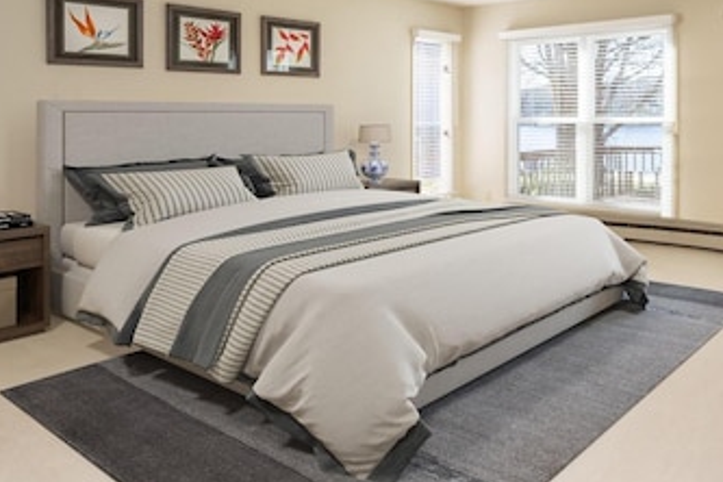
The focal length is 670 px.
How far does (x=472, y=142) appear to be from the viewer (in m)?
7.08

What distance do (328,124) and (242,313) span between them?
10.8 feet

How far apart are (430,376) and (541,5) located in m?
4.80

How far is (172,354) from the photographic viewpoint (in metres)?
2.99

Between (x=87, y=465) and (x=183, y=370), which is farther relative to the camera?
(x=183, y=370)

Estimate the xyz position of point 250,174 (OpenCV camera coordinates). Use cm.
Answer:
(-73, -47, 481)

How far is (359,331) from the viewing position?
2386mm

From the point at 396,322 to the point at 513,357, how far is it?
951 millimetres

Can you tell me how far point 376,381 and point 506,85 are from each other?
501 cm

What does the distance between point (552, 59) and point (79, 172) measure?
427cm

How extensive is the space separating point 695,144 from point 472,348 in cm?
370

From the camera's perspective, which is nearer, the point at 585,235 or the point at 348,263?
the point at 348,263

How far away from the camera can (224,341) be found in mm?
2746

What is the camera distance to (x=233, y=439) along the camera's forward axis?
267 centimetres

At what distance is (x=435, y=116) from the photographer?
6828 millimetres

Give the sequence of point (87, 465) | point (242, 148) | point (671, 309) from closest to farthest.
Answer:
point (87, 465) < point (671, 309) < point (242, 148)

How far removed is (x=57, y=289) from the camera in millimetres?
4304

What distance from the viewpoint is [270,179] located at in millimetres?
4818

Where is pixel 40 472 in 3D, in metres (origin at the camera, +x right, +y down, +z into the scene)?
(-1.02, 0.74, 2.54)

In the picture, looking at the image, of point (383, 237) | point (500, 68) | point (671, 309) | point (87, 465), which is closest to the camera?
point (87, 465)

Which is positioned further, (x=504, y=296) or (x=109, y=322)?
(x=109, y=322)

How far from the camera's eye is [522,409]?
8.93ft

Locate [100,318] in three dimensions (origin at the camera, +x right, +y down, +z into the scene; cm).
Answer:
(-122, 35, 360)
